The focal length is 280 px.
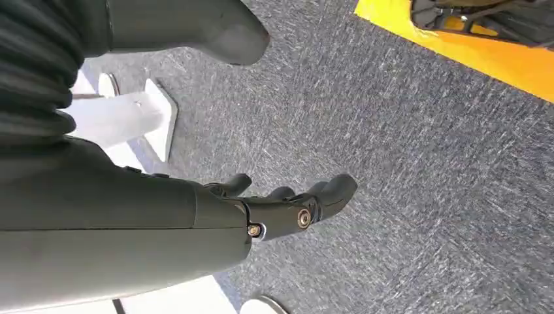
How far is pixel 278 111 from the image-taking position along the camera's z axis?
2.632 ft

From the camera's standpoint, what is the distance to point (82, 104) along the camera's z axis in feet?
3.851

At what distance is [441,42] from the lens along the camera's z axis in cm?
49.9

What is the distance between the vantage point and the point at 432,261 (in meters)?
0.573

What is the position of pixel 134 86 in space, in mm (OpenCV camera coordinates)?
(-768, -391, 1507)

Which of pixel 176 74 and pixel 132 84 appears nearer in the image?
pixel 176 74

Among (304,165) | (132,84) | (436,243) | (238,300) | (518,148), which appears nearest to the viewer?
(518,148)

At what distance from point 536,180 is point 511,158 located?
4.7 cm

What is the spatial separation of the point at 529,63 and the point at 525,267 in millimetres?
331

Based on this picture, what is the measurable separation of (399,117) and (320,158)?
225 millimetres

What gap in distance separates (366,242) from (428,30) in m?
0.467

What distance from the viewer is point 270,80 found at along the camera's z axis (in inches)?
31.76

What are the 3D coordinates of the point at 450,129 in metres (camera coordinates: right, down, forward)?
(0.316, -0.054, 0.513)

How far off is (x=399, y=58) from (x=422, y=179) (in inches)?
9.61

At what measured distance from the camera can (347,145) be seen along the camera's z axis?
66.9 cm

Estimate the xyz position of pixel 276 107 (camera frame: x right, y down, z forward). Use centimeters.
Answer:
(-0.4, -14.7, 80.8)

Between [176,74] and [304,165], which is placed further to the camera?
[176,74]

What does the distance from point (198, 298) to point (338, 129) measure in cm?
103.4

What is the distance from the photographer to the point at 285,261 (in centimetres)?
89.0

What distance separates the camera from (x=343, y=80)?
0.645m

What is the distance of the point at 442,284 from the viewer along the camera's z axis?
1.854 feet

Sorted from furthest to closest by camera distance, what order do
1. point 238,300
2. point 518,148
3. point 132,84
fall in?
point 132,84 → point 238,300 → point 518,148

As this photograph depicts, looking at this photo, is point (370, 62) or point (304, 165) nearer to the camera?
point (370, 62)
